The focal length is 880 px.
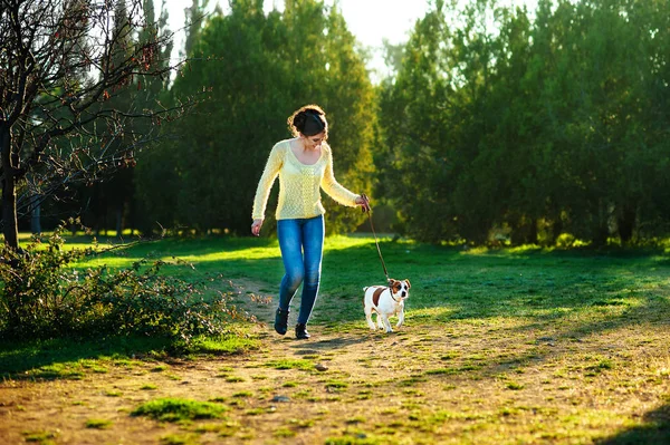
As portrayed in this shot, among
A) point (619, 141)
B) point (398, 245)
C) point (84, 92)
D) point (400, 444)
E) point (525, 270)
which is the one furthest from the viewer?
point (398, 245)

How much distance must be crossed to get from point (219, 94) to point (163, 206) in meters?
6.38

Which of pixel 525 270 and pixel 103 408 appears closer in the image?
pixel 103 408

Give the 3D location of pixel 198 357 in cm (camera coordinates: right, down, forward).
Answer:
(-132, 130, 848)

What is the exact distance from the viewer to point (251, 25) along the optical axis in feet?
115

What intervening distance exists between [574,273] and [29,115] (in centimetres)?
1323

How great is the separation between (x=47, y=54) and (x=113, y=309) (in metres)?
2.59

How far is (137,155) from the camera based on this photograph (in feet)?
124

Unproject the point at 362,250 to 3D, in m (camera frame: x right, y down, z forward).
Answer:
(0.94, 0.96, 30.42)

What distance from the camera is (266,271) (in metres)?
20.6

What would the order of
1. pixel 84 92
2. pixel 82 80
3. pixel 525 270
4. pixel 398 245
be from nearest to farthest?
pixel 84 92 → pixel 82 80 → pixel 525 270 → pixel 398 245

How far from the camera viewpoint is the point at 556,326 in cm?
1066

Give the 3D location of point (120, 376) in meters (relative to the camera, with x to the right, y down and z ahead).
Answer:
(-1.79, 1.28, 7.33)

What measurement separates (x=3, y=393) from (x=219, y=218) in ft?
94.1

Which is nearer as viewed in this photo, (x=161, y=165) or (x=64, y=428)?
(x=64, y=428)

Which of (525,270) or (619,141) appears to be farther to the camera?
(619,141)

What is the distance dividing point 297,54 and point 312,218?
88.6ft

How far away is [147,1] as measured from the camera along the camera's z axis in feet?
30.0

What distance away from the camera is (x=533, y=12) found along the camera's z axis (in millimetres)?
29125

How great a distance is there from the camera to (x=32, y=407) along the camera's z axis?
608cm

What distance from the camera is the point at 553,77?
2781 cm

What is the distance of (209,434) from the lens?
17.5 feet

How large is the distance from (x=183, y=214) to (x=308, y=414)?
30.1m
